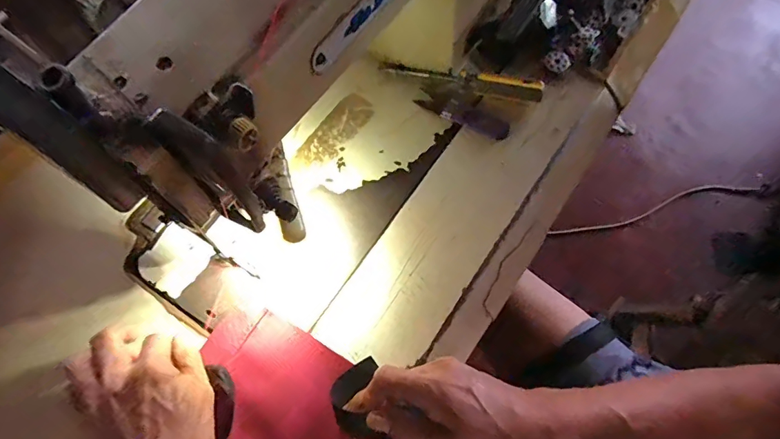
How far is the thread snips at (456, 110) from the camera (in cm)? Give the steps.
Opposite edges: (422, 89), (510, 127)
True size parallel to the image plane ≈ 9.7 cm
Size in pixels = √((510 − 422)² + (127 − 89)²) = 96 px
Focal length ≈ 460 px
Distance from the camera = focal length × true size / size in pixels = 460 × 9.7 / 96 = 46.5 cm
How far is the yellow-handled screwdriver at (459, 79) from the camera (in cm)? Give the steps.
Opposite edges: (382, 70), (544, 92)
True size parallel to the image plane ≈ 16.7 cm
Size in pixels = √((544 − 382)² + (92 − 70)²) = 163 px
Distance from the camera = focal length × true size / size in pixels = 460 × 16.7 / 163 = 47.1 cm
